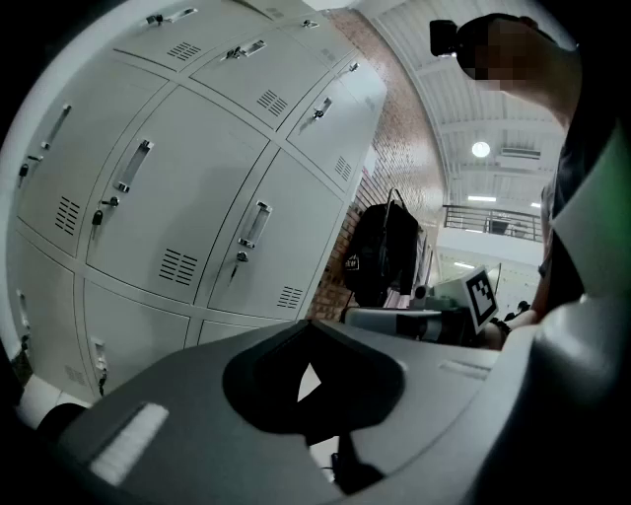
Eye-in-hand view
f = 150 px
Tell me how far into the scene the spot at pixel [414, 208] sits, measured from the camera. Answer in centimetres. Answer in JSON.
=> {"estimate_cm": 220.7}
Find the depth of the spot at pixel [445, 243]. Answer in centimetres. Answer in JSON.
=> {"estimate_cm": 350.9}
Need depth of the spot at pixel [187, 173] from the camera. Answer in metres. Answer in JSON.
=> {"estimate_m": 0.215}
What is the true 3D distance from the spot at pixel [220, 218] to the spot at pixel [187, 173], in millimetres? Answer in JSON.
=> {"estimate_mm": 114}
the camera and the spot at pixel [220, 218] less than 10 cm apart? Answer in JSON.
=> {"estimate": false}
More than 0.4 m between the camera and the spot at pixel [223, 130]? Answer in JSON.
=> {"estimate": false}
